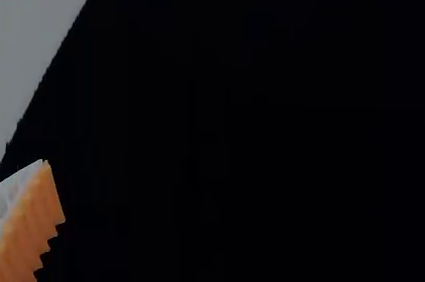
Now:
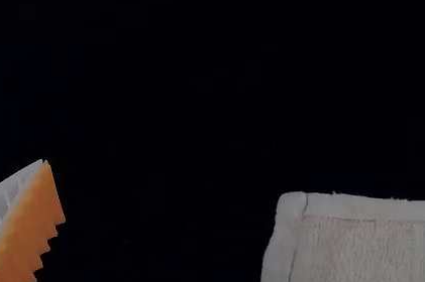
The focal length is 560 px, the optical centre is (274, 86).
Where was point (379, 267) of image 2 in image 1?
out of view
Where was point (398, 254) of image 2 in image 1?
out of view
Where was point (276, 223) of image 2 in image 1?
out of view
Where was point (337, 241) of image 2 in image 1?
out of view
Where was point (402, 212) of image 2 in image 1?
out of view
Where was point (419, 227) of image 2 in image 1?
out of view
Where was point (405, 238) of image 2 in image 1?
out of view
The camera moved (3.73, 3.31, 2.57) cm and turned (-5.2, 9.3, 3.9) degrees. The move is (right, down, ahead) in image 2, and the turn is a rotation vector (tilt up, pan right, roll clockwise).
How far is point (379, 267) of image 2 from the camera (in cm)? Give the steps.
Match in image 1: out of view, so can't triangulate
Depth: about 20.1 cm
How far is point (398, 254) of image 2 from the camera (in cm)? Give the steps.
Match in image 1: out of view, so can't triangulate
Depth: about 20.3 cm
